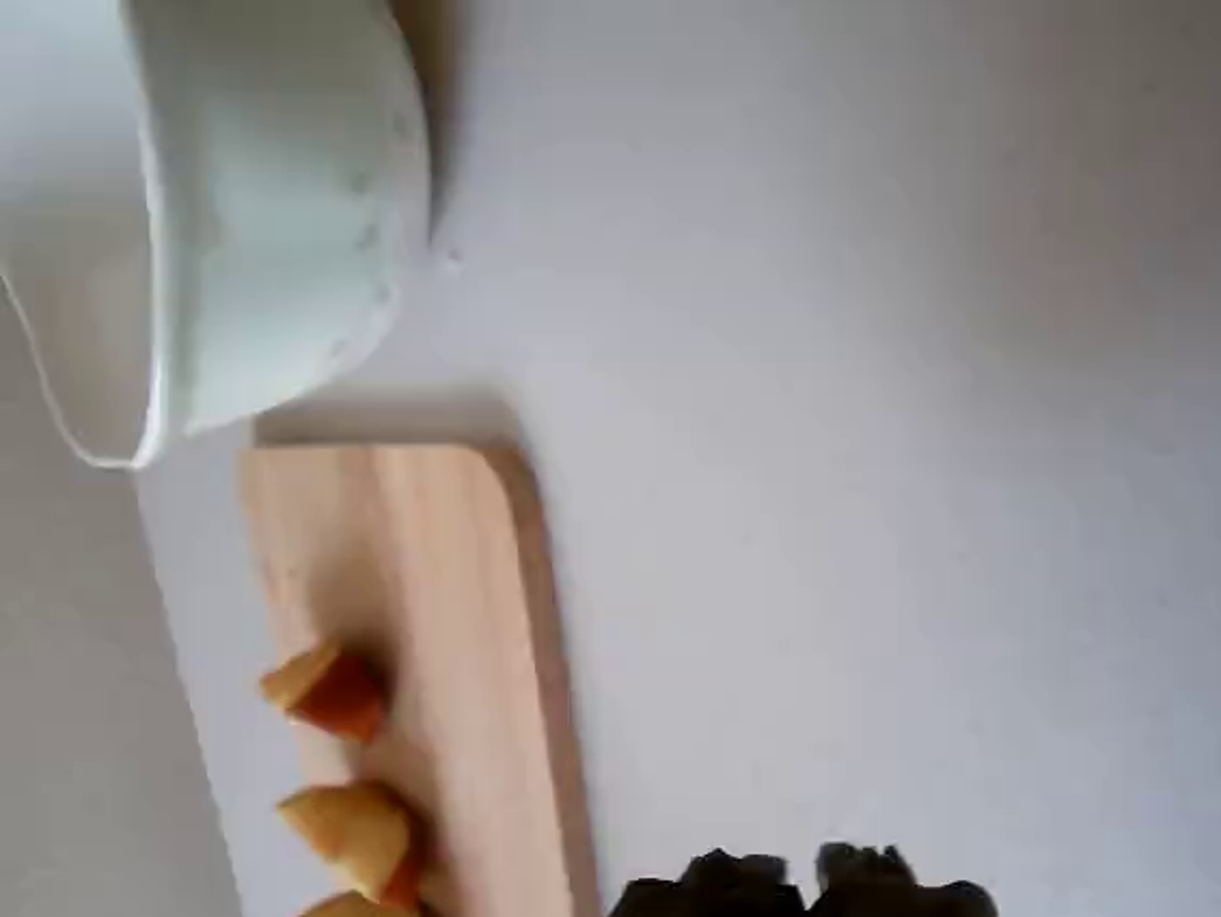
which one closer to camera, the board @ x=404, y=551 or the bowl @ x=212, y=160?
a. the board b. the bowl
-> b
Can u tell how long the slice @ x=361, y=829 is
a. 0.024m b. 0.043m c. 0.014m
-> b
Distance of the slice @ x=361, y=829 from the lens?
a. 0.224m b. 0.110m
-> a
